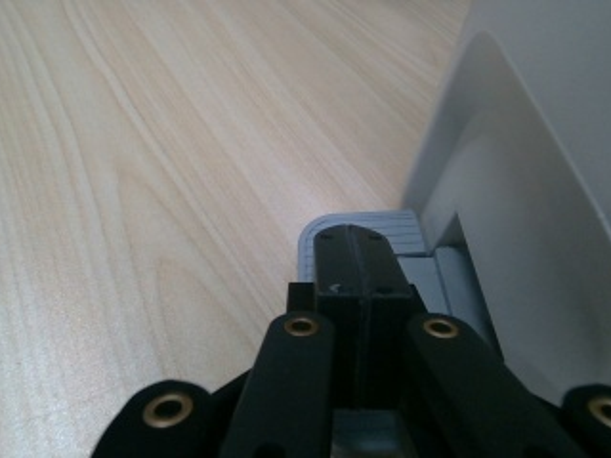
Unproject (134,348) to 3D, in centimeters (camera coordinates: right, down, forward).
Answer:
(-4.5, 3.2, 11.0)

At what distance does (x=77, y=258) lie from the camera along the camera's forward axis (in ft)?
0.402

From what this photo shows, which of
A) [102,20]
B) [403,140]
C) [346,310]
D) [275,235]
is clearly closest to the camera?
[346,310]

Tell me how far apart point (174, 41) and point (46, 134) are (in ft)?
0.262

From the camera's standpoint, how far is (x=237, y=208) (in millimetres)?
142

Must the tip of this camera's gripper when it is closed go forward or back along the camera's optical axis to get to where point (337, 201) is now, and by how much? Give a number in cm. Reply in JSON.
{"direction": "forward", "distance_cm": 3.8}

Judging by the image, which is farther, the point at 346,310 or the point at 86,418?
the point at 86,418

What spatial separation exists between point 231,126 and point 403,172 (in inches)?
2.79

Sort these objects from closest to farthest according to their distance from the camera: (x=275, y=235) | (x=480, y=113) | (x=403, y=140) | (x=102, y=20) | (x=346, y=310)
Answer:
(x=346, y=310) < (x=480, y=113) < (x=275, y=235) < (x=403, y=140) < (x=102, y=20)

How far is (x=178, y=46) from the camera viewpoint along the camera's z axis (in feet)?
0.641

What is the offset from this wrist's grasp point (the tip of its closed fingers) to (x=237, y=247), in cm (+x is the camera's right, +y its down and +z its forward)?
(-3.0, -0.1, 2.1)

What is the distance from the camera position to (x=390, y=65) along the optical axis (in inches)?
8.33

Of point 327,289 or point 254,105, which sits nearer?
point 327,289

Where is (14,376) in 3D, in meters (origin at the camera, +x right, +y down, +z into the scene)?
(-0.072, 0.036, 0.101)

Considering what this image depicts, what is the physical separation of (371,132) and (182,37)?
10.5cm

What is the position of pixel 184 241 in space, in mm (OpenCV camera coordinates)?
(-38, 4, 131)

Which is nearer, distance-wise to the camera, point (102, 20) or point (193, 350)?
point (193, 350)

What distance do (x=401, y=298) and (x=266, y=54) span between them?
0.546ft

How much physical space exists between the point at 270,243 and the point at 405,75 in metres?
0.125

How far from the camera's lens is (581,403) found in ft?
0.173

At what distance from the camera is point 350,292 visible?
74mm

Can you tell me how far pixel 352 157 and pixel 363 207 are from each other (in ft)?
0.084

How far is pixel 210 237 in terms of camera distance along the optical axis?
0.134m

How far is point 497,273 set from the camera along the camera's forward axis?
0.267 feet

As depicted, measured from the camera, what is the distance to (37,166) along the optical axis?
0.141 meters

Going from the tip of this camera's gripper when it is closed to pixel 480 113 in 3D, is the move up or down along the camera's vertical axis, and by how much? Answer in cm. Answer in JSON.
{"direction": "up", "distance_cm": 3.3}

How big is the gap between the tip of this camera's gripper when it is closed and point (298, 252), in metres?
0.024
